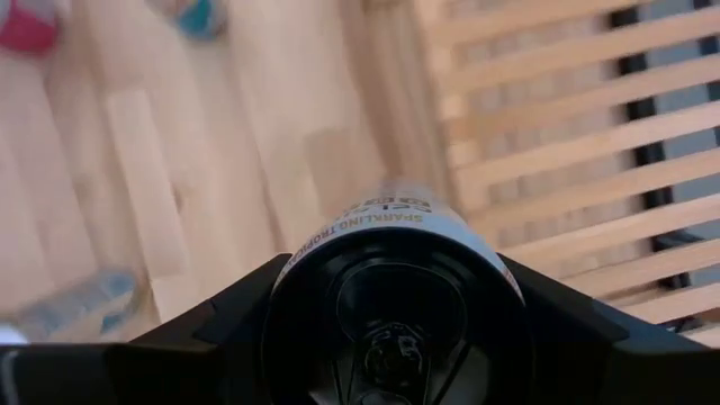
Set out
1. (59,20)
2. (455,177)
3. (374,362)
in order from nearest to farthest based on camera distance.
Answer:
(374,362), (455,177), (59,20)

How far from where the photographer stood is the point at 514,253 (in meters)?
0.21

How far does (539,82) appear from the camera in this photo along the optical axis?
0.21 metres

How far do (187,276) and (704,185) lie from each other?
0.42 m

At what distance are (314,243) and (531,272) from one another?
0.05 meters

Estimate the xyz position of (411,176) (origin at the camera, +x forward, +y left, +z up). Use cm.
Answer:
(37.6, -5.6, 3.0)

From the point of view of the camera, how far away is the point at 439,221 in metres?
0.08

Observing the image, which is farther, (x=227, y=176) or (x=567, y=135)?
(x=227, y=176)

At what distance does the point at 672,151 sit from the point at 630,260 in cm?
7.2

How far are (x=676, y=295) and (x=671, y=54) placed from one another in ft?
0.49

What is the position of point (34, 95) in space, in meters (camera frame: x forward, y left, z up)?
(0.346, 0.311, 0.106)

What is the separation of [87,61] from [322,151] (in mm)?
243

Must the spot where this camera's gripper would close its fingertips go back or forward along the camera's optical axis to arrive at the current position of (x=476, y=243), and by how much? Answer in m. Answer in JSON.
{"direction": "back", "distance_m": 0.029}

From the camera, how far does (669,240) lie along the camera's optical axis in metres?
0.23

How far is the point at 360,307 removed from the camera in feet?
0.25

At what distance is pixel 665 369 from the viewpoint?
0.162 ft

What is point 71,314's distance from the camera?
0.27 m

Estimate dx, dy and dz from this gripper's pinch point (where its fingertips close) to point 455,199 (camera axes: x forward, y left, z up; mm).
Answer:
(103, -46, 22)

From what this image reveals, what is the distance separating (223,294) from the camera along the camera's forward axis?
7.7 cm

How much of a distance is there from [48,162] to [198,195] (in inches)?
5.74

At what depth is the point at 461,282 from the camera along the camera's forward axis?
0.07 m

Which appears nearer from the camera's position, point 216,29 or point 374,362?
point 374,362

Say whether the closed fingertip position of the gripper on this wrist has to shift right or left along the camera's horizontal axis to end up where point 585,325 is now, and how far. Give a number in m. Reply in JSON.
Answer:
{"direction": "right", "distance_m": 0.030}

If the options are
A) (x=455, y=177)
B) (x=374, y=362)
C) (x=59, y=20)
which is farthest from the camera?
(x=59, y=20)

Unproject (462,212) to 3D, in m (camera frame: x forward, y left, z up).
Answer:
(0.210, -0.061, -0.004)

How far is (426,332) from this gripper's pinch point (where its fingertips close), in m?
0.03

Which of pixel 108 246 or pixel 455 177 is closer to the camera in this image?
pixel 455 177
